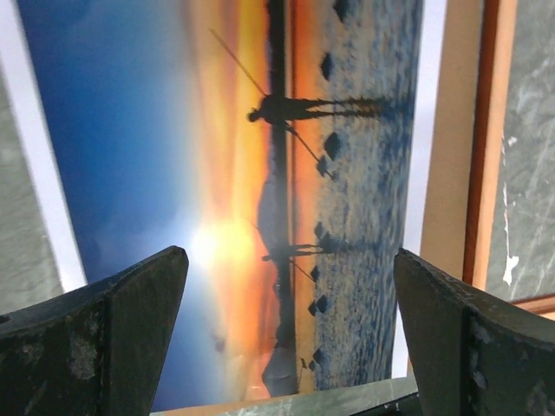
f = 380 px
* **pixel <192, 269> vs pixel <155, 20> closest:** pixel <155, 20>
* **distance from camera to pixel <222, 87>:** 27 centimeters
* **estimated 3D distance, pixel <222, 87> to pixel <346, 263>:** 18 centimeters
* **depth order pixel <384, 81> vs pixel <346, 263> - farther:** pixel <346, 263>
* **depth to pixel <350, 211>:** 32 centimeters
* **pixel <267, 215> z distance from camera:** 31 centimeters
